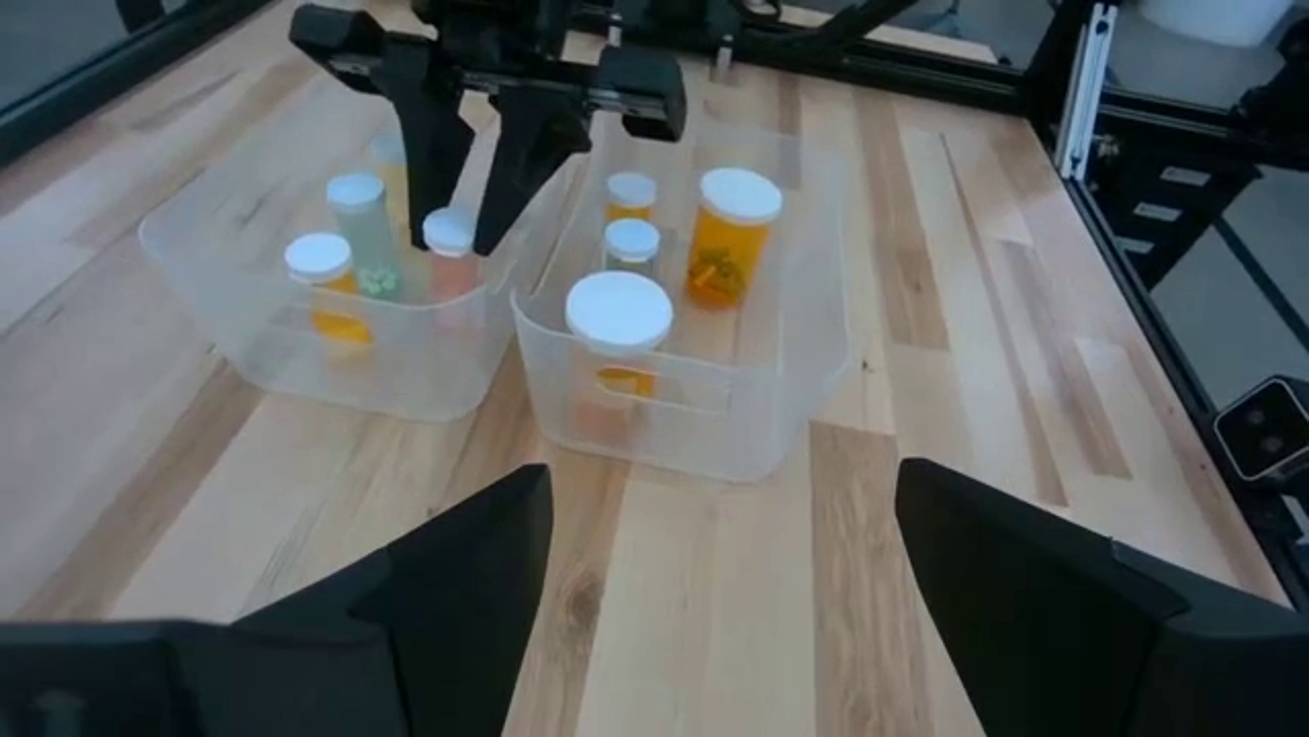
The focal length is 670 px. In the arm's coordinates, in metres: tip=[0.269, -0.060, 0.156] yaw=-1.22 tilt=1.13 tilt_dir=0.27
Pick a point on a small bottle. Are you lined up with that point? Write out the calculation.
Small bottle: pixel (444, 238)
Going straight down, the gripper lands: below the picture
Offset right in the picture ≈ -0.095 m
Offset up in the picture ≈ 0.194 m
Picture right, in the arm's axes = (cos(yaw), sin(yaw)) = (cos(-1.22), sin(-1.22)) = (0.344, -0.939)
Picture up, in the arm's axes = (-sin(yaw), cos(yaw)) = (0.939, 0.344)
Move = offset right · picture right + offset up · picture up = -0.095 · (0.344, -0.939) + 0.194 · (0.939, 0.344) = (0.149, 0.156) m
Target = tip + move = (0.269, -0.060) + (0.149, 0.156) = (0.418, 0.096) m
Distance to move = √(0.149² + 0.156²) = 0.216 m
Lined up (within 0.02 m)? 0.216 ≥ 0.02, so no
